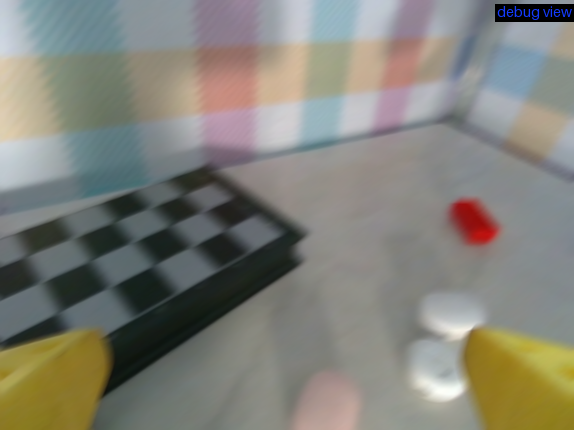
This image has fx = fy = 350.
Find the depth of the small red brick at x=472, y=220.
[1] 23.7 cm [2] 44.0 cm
[2]
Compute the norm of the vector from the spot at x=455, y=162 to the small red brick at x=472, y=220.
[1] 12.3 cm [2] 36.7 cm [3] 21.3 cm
[3]
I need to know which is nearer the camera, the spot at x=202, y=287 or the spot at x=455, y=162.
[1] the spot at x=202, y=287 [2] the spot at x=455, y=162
[1]
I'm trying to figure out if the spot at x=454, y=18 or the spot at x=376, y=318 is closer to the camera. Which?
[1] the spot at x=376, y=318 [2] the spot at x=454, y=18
[1]
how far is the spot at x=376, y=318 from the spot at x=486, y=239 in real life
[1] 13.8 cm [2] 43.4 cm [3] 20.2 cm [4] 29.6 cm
[3]
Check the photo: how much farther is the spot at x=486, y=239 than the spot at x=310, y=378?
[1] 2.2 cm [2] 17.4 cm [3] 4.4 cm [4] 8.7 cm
[2]
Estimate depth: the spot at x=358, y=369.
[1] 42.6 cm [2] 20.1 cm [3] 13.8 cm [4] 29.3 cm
[4]
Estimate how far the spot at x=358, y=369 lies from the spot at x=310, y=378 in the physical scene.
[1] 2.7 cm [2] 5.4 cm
[2]
